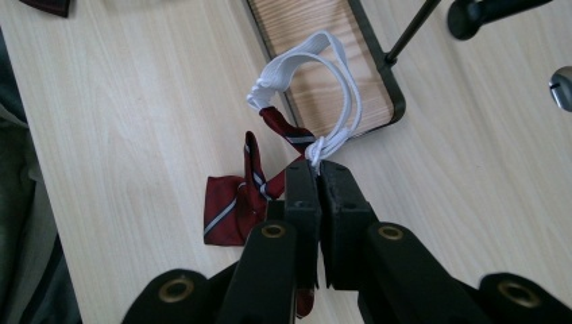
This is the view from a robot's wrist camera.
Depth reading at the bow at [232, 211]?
Its depth is about 10.3 inches.
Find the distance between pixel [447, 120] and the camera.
Its depth is about 11.3 inches.
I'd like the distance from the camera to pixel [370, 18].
Estimated at 11.6 inches.
